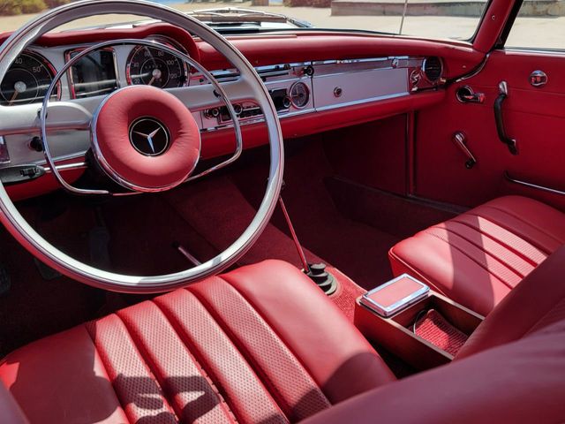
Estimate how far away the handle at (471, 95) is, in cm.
119.9
